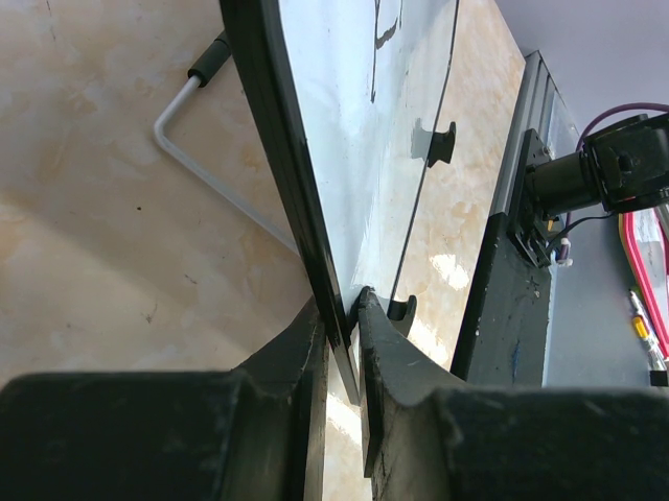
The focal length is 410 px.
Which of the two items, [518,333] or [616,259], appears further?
[616,259]

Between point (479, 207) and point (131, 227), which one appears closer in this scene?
point (131, 227)

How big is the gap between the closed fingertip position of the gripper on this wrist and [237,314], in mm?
64

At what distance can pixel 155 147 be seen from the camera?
17.8cm

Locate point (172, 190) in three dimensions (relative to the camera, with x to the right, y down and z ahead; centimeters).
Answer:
(-7.4, -2.7, 18.0)

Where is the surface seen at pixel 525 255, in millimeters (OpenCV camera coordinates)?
(193, 4, 424)

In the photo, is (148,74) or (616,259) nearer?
(148,74)

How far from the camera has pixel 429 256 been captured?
12.28 inches

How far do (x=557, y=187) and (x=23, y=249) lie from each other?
46.3cm

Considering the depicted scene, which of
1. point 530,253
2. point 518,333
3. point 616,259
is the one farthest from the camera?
point 616,259

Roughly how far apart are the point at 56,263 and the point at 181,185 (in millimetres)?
60

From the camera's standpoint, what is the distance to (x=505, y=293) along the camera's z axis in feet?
1.25

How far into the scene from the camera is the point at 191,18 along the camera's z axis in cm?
20.6

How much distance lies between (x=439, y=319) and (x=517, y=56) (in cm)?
47.0

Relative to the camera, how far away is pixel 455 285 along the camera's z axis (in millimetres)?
331

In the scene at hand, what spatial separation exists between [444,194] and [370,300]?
237 millimetres

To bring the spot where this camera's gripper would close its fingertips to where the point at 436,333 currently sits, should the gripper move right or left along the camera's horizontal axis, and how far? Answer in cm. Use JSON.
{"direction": "right", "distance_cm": 7.0}

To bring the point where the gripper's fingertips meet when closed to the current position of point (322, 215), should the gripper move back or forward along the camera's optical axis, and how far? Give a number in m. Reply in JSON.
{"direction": "back", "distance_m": 0.068}

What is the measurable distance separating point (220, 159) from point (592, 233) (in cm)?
63.4

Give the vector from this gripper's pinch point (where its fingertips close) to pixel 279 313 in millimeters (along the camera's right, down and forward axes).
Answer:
(-31, 12, 56)

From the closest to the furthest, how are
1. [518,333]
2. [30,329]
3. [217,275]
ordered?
[30,329] → [217,275] → [518,333]

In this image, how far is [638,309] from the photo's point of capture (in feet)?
2.33

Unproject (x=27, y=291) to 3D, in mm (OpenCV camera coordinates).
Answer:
(-106, 14, 137)

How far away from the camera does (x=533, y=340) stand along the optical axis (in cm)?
40.1

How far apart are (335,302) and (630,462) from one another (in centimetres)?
8.0

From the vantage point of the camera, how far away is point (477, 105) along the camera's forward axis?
1.443ft

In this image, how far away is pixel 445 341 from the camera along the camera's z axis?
0.30 metres
